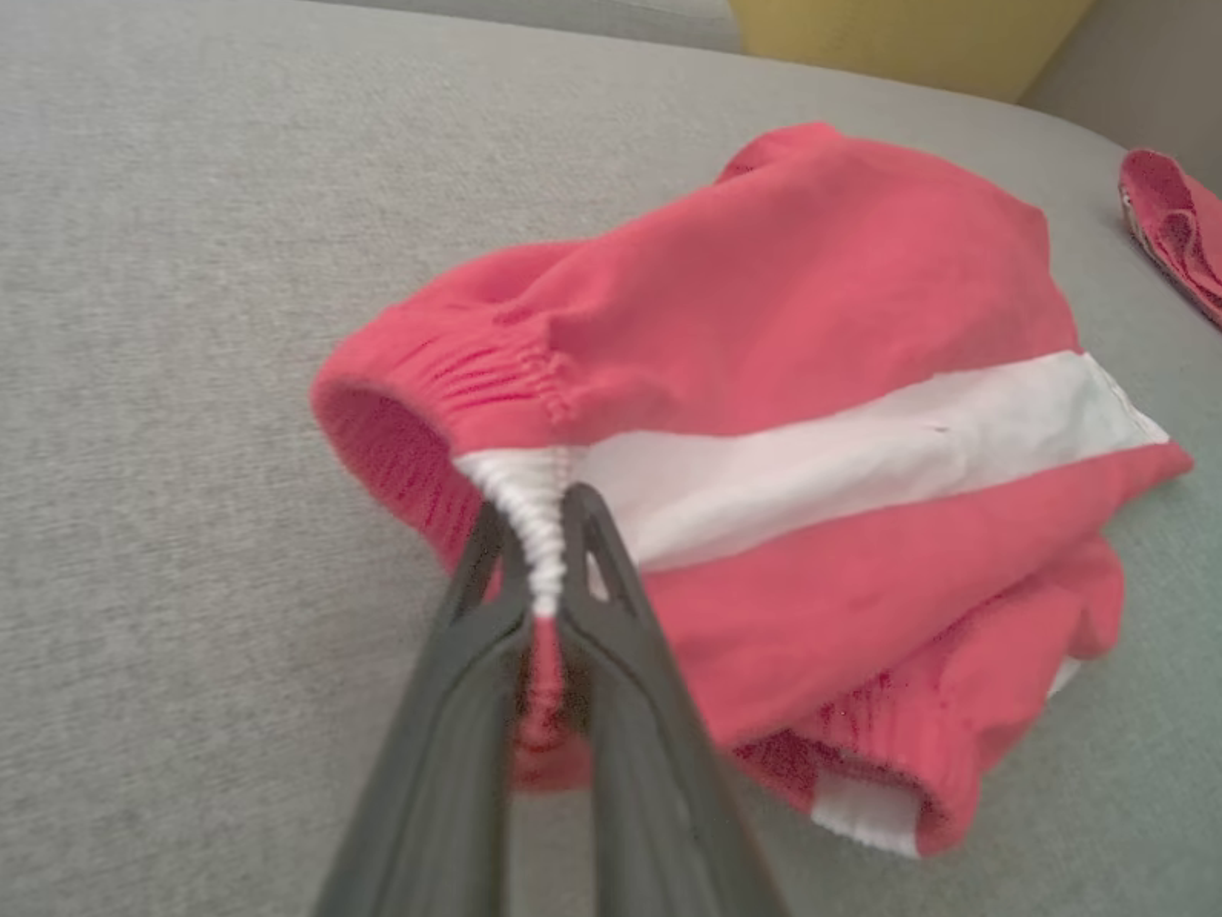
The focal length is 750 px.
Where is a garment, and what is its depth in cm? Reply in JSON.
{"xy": [782, 360], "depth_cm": 16.3}
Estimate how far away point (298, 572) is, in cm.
15.4
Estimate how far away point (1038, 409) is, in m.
0.207
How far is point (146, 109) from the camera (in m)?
0.241
